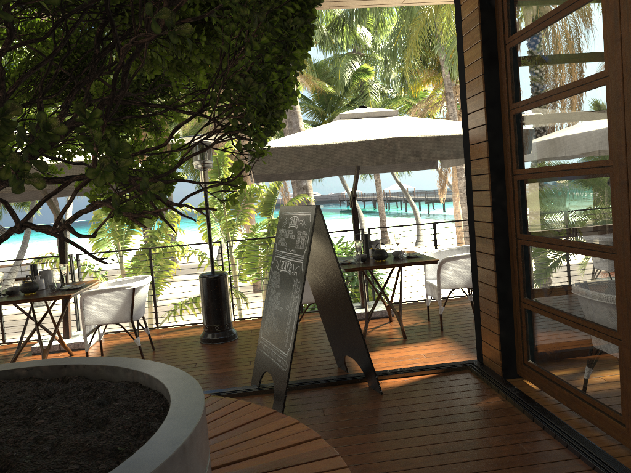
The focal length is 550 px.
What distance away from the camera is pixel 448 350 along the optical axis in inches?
190

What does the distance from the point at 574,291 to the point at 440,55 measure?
2172 cm

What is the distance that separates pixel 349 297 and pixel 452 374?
3.69 ft

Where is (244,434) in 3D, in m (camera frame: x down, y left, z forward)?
(0.84, 0.28, 2.20)

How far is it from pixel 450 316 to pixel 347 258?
133 centimetres

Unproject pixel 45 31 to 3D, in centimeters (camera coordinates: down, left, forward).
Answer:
(-80, 111, 225)

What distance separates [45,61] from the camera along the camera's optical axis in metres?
1.36

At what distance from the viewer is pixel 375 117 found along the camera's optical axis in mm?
5304

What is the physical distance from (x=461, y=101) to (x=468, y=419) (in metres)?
2.37

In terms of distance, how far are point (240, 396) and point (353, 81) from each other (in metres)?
29.7

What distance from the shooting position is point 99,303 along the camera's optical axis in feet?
16.6

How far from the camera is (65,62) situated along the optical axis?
8.02 ft

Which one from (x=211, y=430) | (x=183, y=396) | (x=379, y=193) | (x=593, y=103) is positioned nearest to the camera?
(x=183, y=396)

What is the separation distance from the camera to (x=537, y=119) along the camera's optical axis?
3.47m

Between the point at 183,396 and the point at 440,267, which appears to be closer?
the point at 183,396

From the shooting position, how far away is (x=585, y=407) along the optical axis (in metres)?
3.17

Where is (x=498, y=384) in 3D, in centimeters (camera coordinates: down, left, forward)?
(113, -130, 388)

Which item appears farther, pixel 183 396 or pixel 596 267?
pixel 596 267

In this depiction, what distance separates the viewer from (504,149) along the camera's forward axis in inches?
153

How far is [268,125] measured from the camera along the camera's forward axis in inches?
52.2

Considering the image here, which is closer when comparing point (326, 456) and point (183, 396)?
point (183, 396)

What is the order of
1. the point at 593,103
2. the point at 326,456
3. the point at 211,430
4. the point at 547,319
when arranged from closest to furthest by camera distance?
the point at 326,456 < the point at 211,430 < the point at 593,103 < the point at 547,319

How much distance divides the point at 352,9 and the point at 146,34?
23.7m
